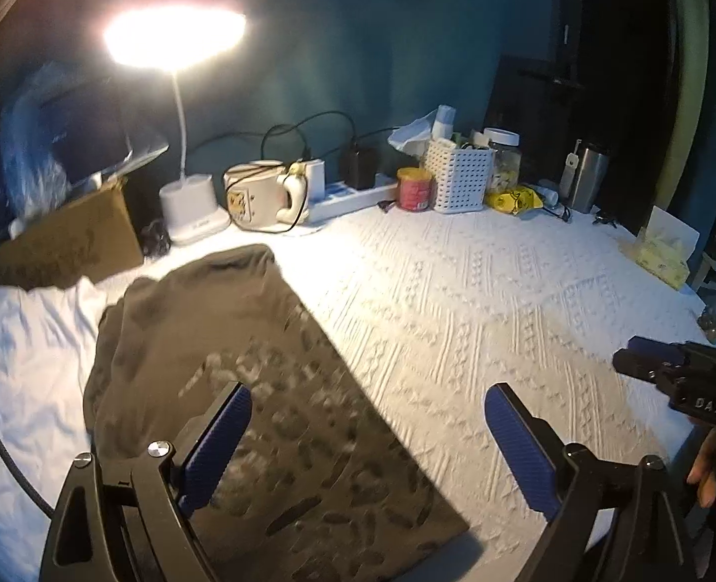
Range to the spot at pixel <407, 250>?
398 millimetres.
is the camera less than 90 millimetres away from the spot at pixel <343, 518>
No.
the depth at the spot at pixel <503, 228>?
452 millimetres.
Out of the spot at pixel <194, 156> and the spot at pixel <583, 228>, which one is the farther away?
The spot at pixel <583, 228>.
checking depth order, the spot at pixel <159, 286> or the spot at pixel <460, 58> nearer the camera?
The spot at pixel <159, 286>.
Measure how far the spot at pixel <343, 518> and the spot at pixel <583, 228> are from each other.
615 millimetres.
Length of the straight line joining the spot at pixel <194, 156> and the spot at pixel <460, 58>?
451 millimetres.
